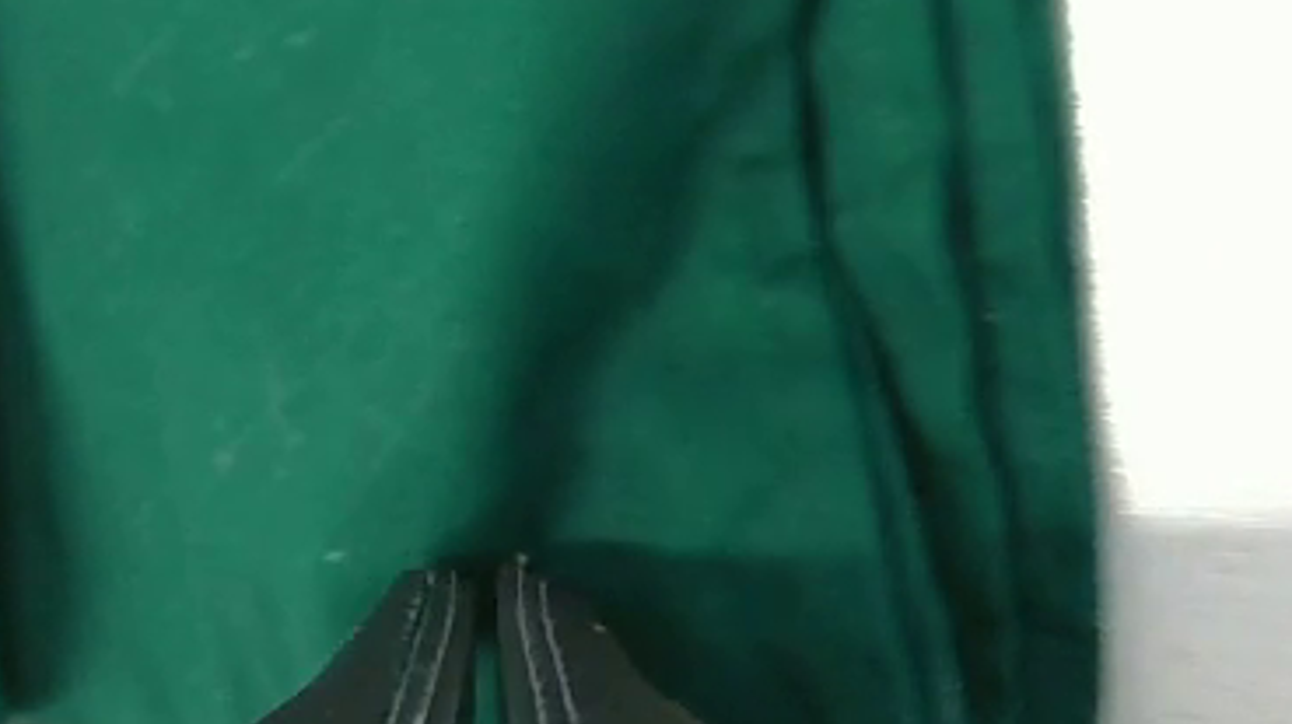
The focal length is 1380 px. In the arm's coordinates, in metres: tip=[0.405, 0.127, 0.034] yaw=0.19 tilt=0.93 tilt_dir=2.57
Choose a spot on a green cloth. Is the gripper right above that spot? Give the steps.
Green cloth: at (278, 92)
Going straight down, the gripper lands at: (541, 552)
Offset right in the image ≈ -0.043 m
Offset up in the image ≈ 0.050 m
Image right, in the arm's axes = (cos(yaw), sin(yaw)) = (cos(0.19), sin(0.19)) = (0.982, 0.189)
Image up, in the arm's axes = (-sin(yaw), cos(yaw)) = (-0.189, 0.982)
Move = offset right · image right + offset up · image up = -0.043 · (0.982, 0.189) + 0.050 · (-0.189, 0.982) = (-0.052, 0.041) m
New position = tip + move = (0.405, 0.127) + (-0.052, 0.041) = (0.353, 0.168) m
Length of the move = √((-0.052)² + 0.041²) = 0.066 m
Lined up (within 0.02 m)? 0.066 ≥ 0.02, so no
